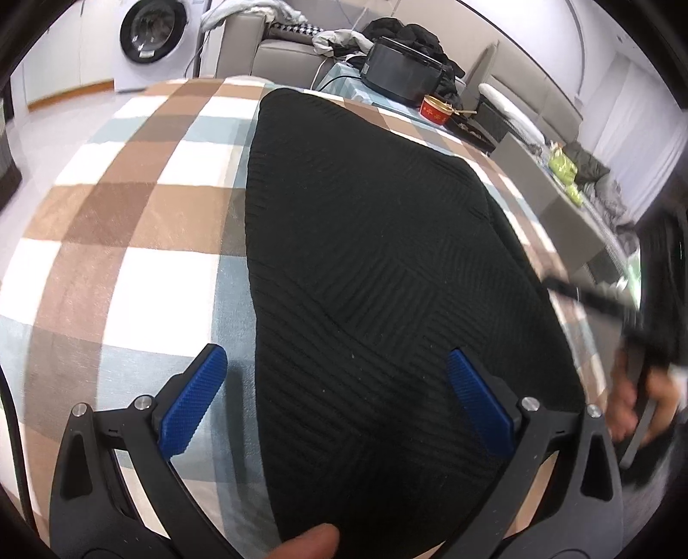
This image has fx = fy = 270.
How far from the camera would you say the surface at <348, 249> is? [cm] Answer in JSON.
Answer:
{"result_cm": 18.5}
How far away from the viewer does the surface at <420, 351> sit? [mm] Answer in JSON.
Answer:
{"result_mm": 157}
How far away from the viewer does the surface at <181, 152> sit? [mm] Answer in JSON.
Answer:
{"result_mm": 183}
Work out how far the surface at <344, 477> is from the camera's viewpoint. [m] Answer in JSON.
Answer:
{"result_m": 0.103}
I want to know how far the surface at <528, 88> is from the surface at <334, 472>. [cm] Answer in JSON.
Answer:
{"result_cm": 308.5}
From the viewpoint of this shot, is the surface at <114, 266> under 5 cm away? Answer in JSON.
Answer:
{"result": false}
